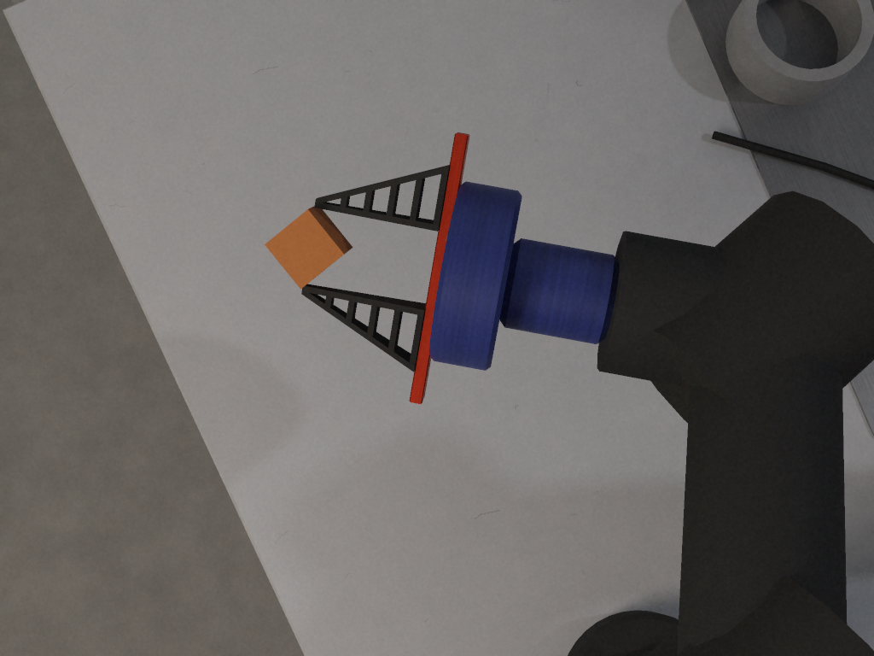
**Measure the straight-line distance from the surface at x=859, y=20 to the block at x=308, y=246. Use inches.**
20.3

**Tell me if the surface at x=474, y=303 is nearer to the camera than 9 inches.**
No.

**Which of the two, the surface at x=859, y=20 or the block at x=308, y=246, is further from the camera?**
surface at x=859, y=20

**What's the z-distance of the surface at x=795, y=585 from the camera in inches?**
17.6

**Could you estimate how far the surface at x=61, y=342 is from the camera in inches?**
61.0

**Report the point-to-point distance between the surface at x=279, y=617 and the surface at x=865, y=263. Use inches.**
44.5

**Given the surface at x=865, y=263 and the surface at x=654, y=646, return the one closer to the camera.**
surface at x=865, y=263

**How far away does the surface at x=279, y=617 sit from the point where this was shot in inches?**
59.0

